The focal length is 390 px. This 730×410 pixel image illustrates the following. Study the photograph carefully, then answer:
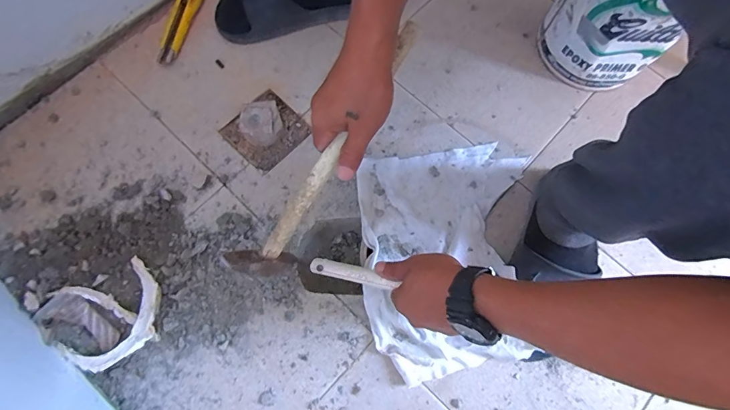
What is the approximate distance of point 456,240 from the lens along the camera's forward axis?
0.54 m

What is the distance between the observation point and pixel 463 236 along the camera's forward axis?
1.759ft

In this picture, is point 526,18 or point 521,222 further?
point 526,18

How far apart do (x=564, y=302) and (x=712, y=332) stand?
9.0 cm

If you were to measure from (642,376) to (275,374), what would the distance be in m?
0.39

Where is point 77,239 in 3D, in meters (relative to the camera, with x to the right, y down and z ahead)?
(-0.396, 0.047, 0.539)

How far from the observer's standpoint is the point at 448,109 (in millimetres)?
605

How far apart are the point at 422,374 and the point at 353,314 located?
0.12m

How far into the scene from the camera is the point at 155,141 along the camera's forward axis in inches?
23.17

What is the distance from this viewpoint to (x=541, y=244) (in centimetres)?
50.1

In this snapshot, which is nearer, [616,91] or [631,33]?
[631,33]

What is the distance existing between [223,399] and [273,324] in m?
0.10

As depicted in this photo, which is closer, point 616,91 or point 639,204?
point 639,204

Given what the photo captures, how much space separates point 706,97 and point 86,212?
67.7 centimetres

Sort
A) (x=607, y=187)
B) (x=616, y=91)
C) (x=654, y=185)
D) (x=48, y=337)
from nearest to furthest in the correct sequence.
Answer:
(x=654, y=185)
(x=607, y=187)
(x=48, y=337)
(x=616, y=91)

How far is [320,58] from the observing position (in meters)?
0.62

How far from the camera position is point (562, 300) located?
0.30 meters

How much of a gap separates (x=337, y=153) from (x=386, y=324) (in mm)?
235

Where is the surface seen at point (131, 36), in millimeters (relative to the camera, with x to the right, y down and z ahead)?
(-383, -277, 642)

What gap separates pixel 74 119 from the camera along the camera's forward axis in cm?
60.6

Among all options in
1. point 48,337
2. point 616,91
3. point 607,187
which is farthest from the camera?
point 616,91

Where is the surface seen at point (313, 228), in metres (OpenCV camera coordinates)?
(-0.073, 0.034, 0.558)

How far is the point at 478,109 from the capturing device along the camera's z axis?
0.60 meters
